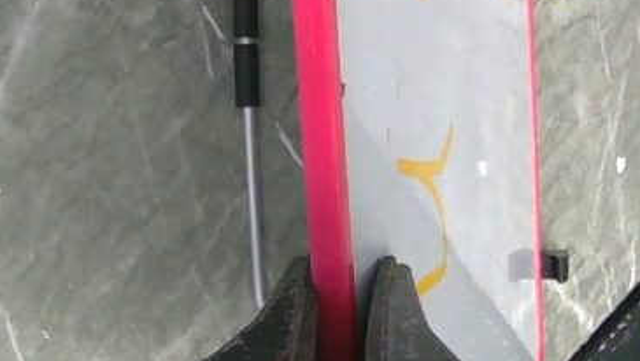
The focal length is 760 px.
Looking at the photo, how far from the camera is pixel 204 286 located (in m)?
0.32

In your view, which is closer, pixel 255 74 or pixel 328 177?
pixel 328 177

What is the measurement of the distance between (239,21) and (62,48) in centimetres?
7.0

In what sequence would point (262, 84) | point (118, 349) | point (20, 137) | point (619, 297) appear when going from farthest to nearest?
1. point (619, 297)
2. point (262, 84)
3. point (118, 349)
4. point (20, 137)

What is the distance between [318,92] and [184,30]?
20.5 cm

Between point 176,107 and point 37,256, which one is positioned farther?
point 176,107

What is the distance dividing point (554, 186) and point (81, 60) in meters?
0.26

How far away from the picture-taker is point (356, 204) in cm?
12.8

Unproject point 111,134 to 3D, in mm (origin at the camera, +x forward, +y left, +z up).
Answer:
(302, 80, 18)

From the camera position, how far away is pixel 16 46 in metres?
0.28

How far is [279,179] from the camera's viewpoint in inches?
13.28

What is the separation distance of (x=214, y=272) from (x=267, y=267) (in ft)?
0.08

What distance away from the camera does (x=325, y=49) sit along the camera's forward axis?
12.0 cm

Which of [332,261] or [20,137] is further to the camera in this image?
[20,137]

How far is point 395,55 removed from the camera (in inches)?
6.03

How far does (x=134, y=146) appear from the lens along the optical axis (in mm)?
307

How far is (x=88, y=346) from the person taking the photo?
30.4cm

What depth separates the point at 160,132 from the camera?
0.31 m

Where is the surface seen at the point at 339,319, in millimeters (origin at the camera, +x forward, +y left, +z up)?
(108, -3, -20)

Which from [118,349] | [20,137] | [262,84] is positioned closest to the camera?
[20,137]

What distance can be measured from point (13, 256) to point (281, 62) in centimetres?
13.3

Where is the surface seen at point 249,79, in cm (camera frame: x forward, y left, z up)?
(32.3, 2.9, 4.2)
